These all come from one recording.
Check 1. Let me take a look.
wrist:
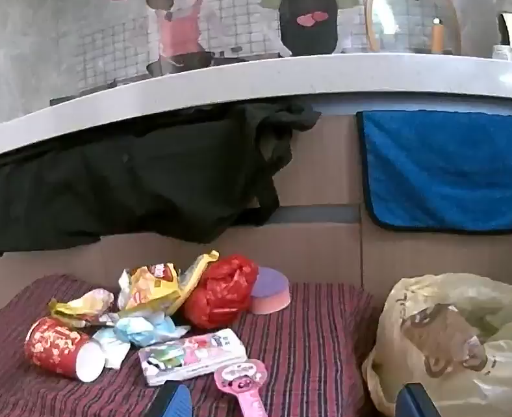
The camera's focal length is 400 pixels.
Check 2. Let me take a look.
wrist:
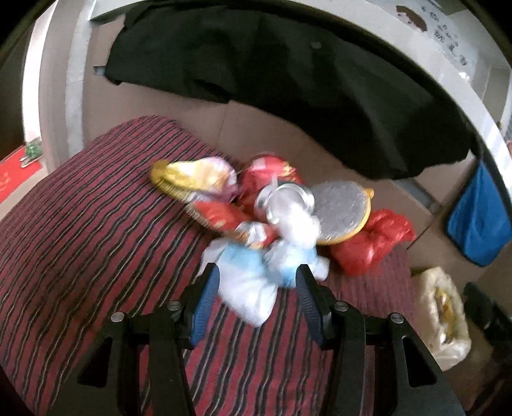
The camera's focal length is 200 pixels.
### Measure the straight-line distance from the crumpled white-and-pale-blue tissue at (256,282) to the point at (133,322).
4.0 in

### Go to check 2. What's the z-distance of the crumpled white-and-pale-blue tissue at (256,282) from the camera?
5.9 in

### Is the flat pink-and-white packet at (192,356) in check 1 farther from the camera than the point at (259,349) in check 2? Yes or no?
Yes

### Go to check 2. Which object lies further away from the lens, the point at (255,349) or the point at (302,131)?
The point at (302,131)

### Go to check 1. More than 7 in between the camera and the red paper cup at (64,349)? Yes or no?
Yes

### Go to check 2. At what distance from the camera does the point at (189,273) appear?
6.2 in

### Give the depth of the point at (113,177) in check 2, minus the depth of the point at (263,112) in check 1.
-12.1 in

